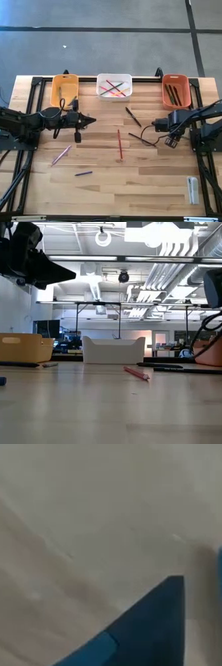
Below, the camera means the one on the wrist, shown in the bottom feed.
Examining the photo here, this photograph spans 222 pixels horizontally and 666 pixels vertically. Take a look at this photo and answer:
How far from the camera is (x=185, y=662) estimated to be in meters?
0.14

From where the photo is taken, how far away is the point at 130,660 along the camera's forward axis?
2.61 inches

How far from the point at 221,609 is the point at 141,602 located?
49 millimetres

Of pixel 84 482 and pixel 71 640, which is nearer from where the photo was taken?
pixel 84 482

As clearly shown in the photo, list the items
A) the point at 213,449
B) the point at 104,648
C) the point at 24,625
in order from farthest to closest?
the point at 24,625, the point at 213,449, the point at 104,648

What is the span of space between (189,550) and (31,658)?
56 mm

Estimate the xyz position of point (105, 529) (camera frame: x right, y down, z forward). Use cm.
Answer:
(-0.1, -0.6, 11.1)

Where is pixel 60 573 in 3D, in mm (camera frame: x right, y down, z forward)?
(-12, 5, 118)

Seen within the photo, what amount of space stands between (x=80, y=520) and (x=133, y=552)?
0.65 inches

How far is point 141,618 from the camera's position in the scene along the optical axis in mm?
81

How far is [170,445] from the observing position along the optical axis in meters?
0.10

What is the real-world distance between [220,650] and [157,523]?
53mm

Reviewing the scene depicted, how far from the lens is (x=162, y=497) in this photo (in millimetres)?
107

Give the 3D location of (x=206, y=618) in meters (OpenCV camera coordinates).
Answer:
(0.029, 0.019, 0.130)

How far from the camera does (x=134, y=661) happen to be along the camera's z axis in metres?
0.07

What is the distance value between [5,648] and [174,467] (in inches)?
2.74

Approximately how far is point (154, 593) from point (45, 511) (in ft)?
0.11

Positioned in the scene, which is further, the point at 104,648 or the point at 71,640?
the point at 71,640

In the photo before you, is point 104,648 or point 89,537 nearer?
point 104,648

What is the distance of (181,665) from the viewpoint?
0.09m

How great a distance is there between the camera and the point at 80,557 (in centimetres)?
11.5

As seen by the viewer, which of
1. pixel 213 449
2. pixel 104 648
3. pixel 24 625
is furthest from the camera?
pixel 24 625

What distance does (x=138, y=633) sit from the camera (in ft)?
0.24
